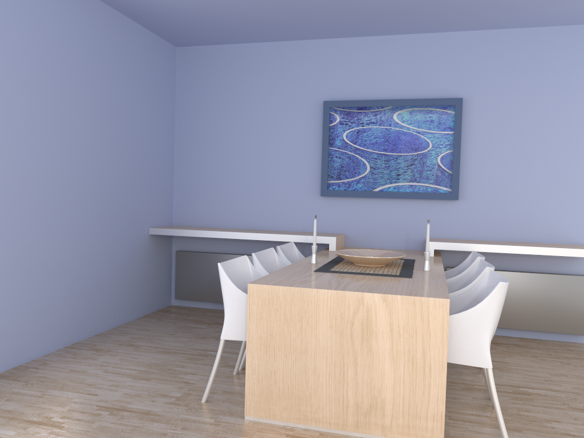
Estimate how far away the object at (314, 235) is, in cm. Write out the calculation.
Opposite edges: (315, 214), (313, 264)
Physical size ≈ 34.8 cm
Size in pixels = sqrt((315 - 313)^2 + (264 - 214)^2) = 50 px
Focal length ≈ 510 px
Depth = focal length * physical size / size in pixels = 510 * 34.8 / 50 = 355.0 cm
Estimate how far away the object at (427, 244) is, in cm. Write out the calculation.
Opposite edges: (428, 218), (426, 271)
Physical size ≈ 34.4 cm
Size in pixels = sqrt((428 - 426)^2 + (271 - 218)^2) = 53 px
Depth = focal length * physical size / size in pixels = 510 * 34.4 / 53 = 331.0 cm
